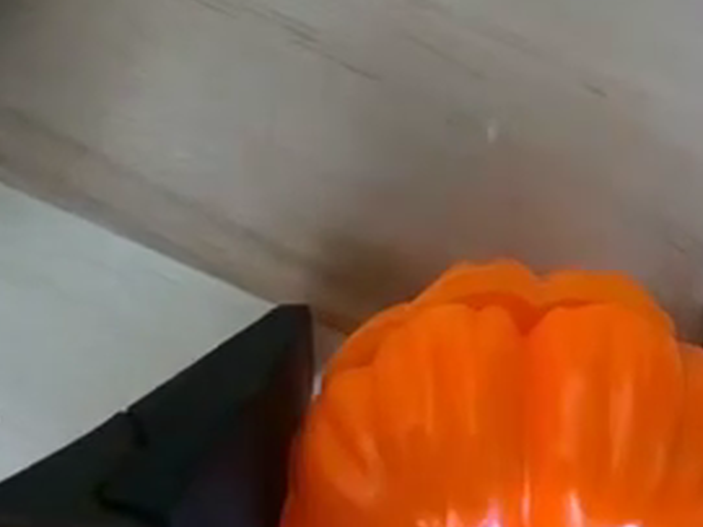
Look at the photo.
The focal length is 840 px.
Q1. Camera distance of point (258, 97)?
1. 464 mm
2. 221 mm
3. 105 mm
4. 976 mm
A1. 3. 105 mm

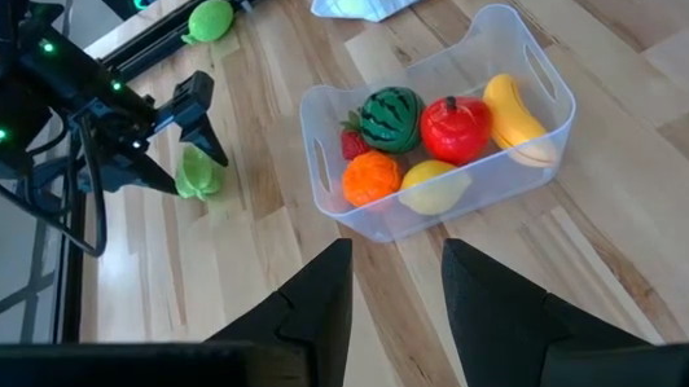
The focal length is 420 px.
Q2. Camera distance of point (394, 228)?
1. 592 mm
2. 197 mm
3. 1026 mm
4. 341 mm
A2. 4. 341 mm

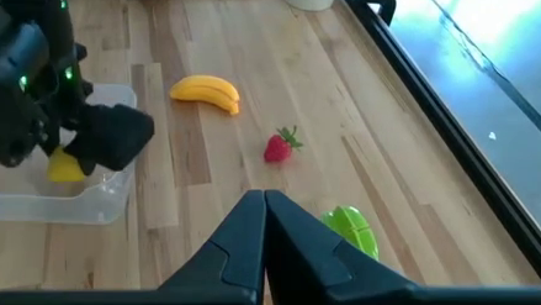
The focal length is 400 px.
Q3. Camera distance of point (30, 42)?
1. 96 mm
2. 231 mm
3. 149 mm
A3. 2. 231 mm

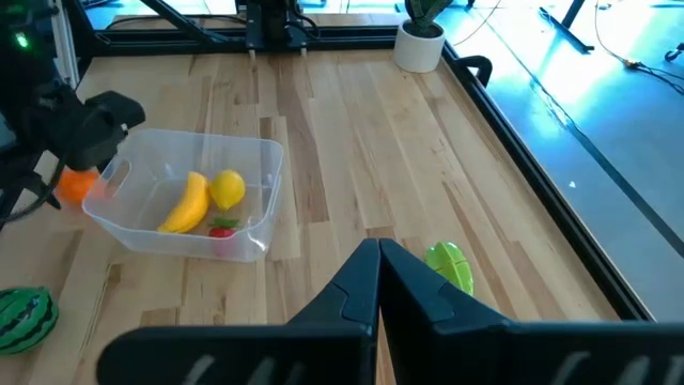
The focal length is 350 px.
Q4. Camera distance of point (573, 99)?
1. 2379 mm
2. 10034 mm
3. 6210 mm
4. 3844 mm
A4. 1. 2379 mm

